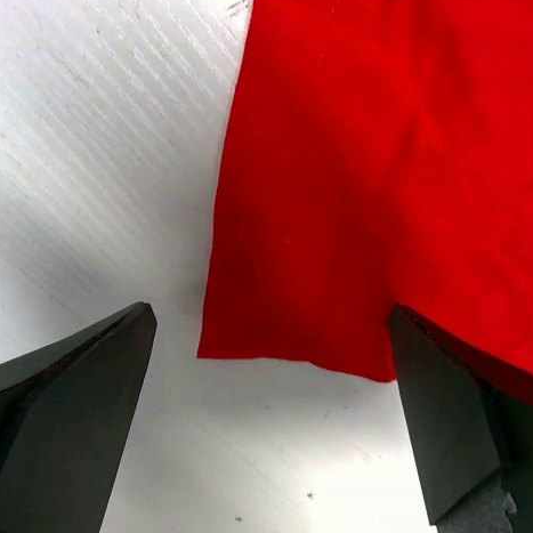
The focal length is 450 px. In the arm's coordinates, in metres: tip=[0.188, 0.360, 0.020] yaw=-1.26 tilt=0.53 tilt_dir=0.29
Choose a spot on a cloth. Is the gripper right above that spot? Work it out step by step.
Cloth: pixel (441, 145)
Spot straight below the gripper: (271, 307)
Gap right in the picture ~ 0.052 m
Gap up in the picture ~ 0.056 m
Picture right, in the arm's axes = (cos(yaw), sin(yaw)) = (cos(-1.26), sin(-1.26)) = (0.306, -0.952)
Picture up, in the arm's axes = (-sin(yaw), cos(yaw)) = (0.952, 0.306)
Move = gap right * picture right + gap up * picture up = 0.052 * (0.306, -0.952) + 0.056 * (0.952, 0.306) = (0.069, -0.032) m
Goal = tip + move = (0.188, 0.360) + (0.069, -0.032) = (0.257, 0.328) m
Length of the move = sqrt(0.069**2 + (-0.032)**2) = 0.076 m
Lined up (within 0.02 m)? 0.076 >= 0.02, so no
